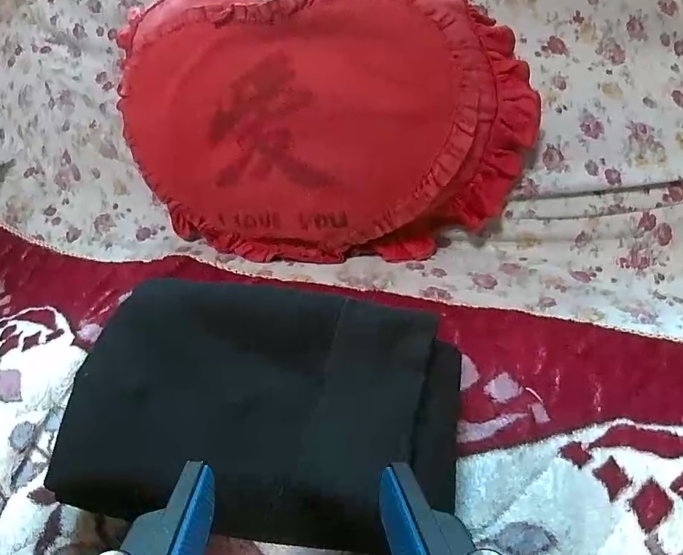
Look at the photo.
**Question:** Is the camera closer to pixel (x=603, y=268) than to pixel (x=104, y=163)?
A) No B) Yes
**Answer:** B)

**Question:** Which object has the greater depth, pixel (x=422, y=542) or pixel (x=638, y=193)?
A) pixel (x=422, y=542) B) pixel (x=638, y=193)
**Answer:** B)

**Question:** What's the distance between pixel (x=8, y=274) and pixel (x=638, y=193)?
A) 144 cm B) 572 cm C) 72 cm D) 287 cm
**Answer:** C)

**Question:** So how far away from us is pixel (x=659, y=402) in this picture?
A) 24 cm B) 45 cm C) 154 cm D) 83 cm
**Answer:** A)

